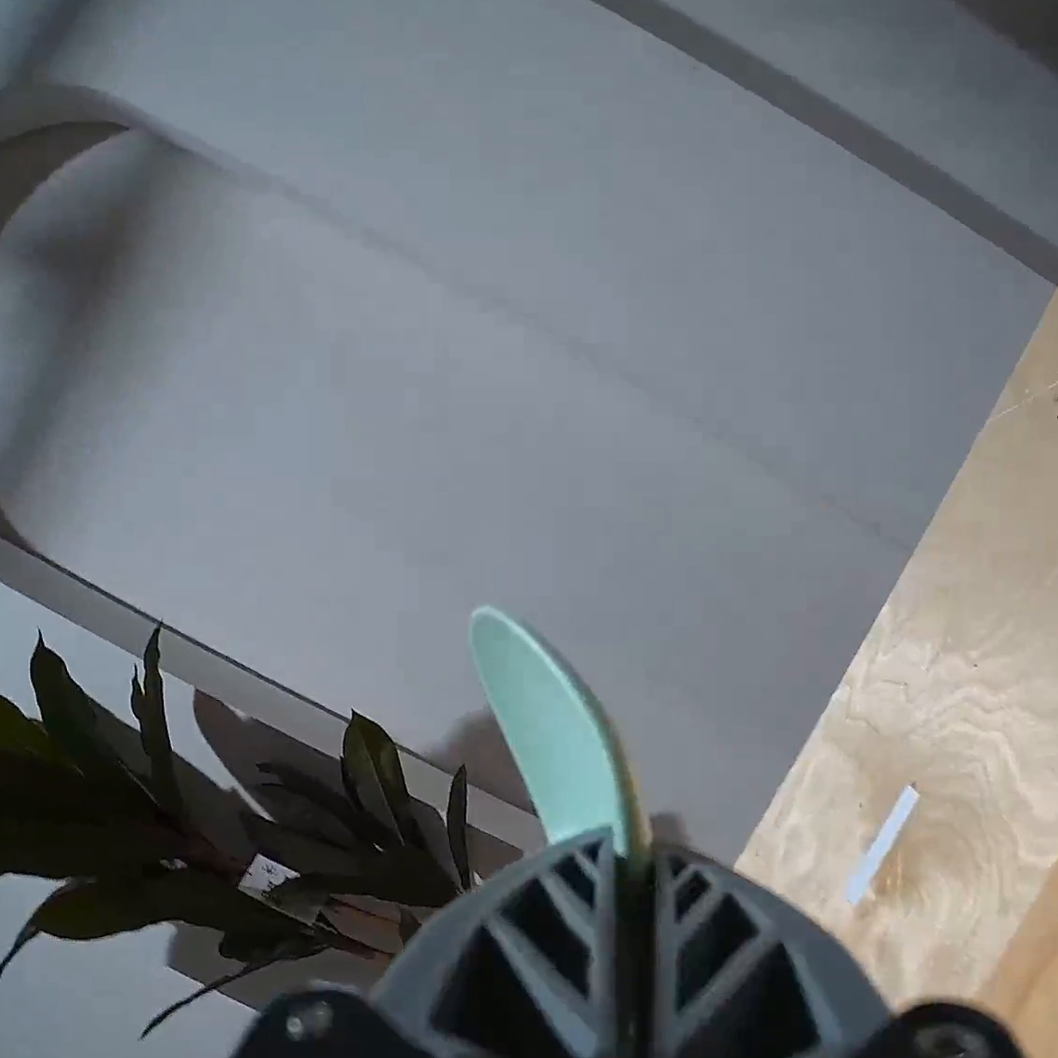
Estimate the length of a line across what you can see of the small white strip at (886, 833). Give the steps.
True span ~ 4.5 cm
Opposite edges: (848, 902), (913, 787)
Span in pixels = sqrt((913 - 848)**2 + (902 - 787)**2) = 132 px
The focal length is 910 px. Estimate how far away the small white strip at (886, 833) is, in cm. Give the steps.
Depth = focal length * true span / span in pixels = 910 * 4.5 / 132 = 31.0 cm
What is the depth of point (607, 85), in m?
1.401
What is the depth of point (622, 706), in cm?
172.0
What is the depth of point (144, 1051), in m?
1.713
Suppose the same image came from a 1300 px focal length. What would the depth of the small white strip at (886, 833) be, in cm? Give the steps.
Depth = focal length * true span / span in pixels = 1300 * 4.5 / 132 = 44.3 cm
